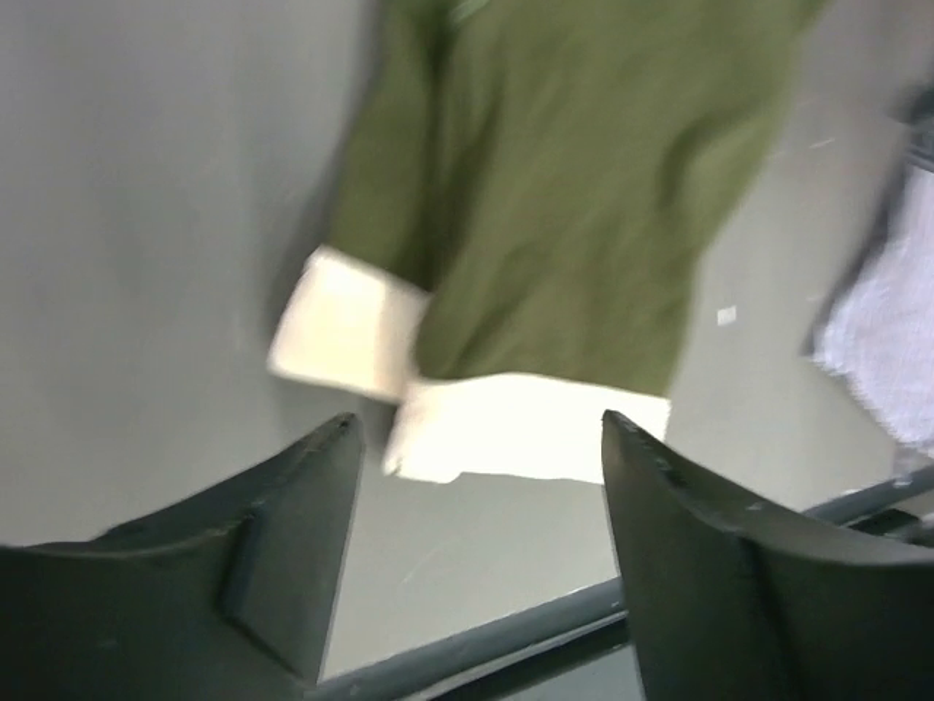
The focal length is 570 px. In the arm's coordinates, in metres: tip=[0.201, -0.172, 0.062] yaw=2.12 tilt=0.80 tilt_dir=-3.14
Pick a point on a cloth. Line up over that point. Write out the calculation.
Cloth: at (552, 154)
Where the gripper would land: (427, 392)
Gap right in the image: about 0.053 m
Gap up in the image: about 0.075 m
Image right, in the arm's axes = (cos(yaw), sin(yaw)) = (cos(2.12), sin(2.12)) = (-0.522, 0.853)
Image up, in the arm's axes = (-sin(yaw), cos(yaw)) = (-0.853, -0.522)
Move = gap right * image right + gap up * image up = 0.053 * (-0.522, 0.853) + 0.075 * (-0.853, -0.522) = (-0.092, 0.006) m
New position = tip + move = (0.201, -0.172) + (-0.092, 0.006) = (0.109, -0.166) m
Distance to move = sqrt((-0.092)^2 + 0.006^2) = 0.092 m
Already lined up (within 0.02 m)? 0.092 >= 0.02, so no
